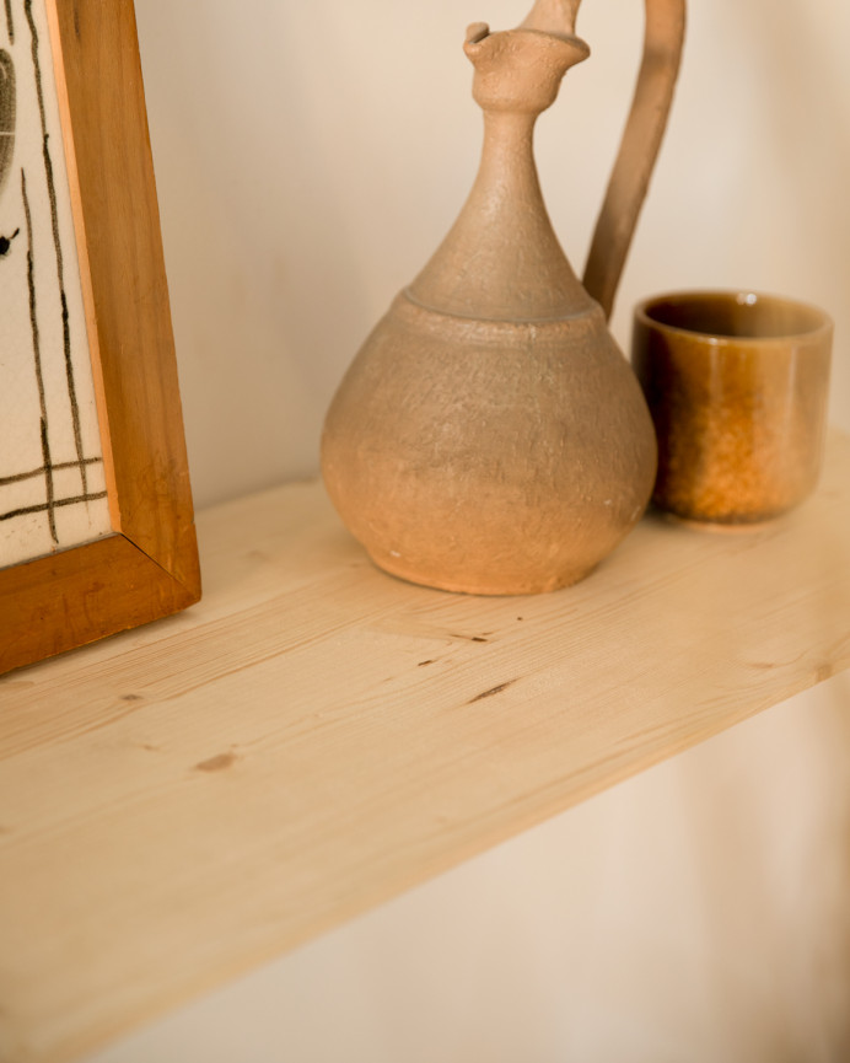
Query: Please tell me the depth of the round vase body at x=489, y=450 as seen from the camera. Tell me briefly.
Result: It's about 612 mm away.
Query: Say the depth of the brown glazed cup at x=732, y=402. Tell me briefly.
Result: Estimated at 691 mm.
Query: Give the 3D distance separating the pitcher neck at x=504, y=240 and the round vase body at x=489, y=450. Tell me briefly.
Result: Around 78 mm, point to point.
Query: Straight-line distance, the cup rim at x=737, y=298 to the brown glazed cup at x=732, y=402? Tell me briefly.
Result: Approximately 85 mm.
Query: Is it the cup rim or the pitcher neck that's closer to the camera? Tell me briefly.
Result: Going with the pitcher neck.
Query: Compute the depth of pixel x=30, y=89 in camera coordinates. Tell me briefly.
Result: Pixel x=30, y=89 sits about 561 mm away.
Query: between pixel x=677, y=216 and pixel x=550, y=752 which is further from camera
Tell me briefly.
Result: Pixel x=677, y=216, I'd say.
